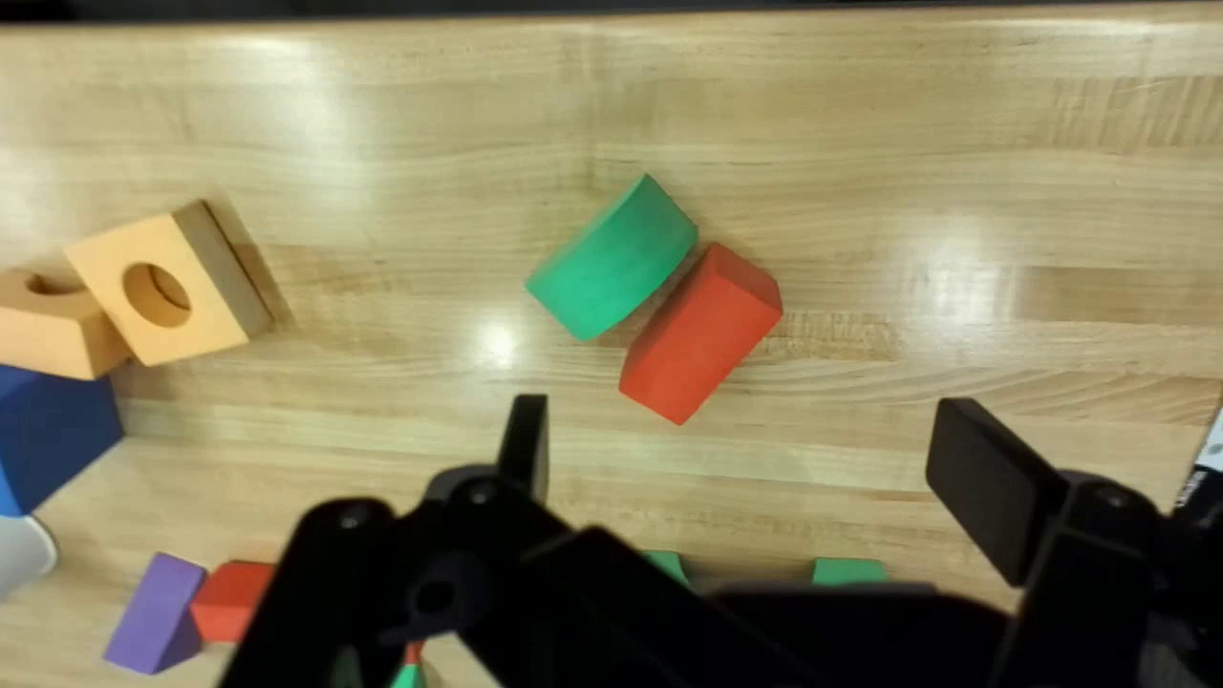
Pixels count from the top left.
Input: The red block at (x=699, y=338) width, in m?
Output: Somewhere near 0.044 m.
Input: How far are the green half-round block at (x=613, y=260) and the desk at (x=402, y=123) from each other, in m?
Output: Somewhere around 0.119 m.
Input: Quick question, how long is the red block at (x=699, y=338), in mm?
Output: 82 mm or so.
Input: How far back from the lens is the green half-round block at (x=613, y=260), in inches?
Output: I'd say 11.7 in.
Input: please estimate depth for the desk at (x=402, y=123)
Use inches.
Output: Close to 12.7 in.
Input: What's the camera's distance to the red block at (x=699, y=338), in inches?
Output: It's 12.2 in away.
